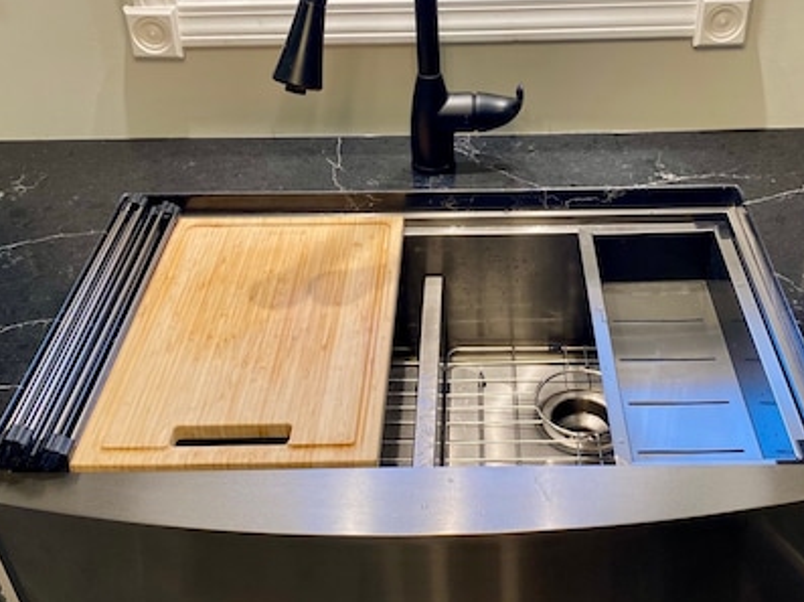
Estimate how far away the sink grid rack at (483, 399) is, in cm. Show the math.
Endpoints: (386, 406), (604, 403)
Real size ≈ 27.5 cm
Size in pixels = √((604 − 386)² + (406 − 403)²) = 218 px
Focal length ≈ 980 px
Distance from the camera = focal length × real size / size in pixels = 980 × 27.5 / 218 = 123.6 cm
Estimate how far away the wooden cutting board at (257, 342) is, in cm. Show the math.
Endpoints: (99, 388), (388, 388)
Real size ≈ 31.3 cm
Size in pixels = 388 − 99 = 289 px
Distance from the camera = focal length × real size / size in pixels = 980 × 31.3 / 289 = 106.1 cm
